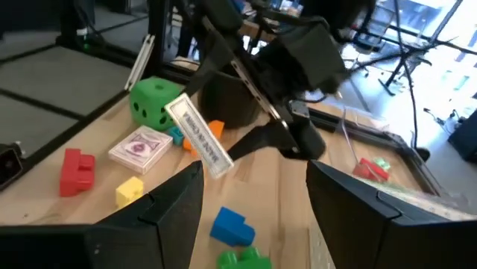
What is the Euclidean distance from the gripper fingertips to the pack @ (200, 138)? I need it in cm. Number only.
8.1
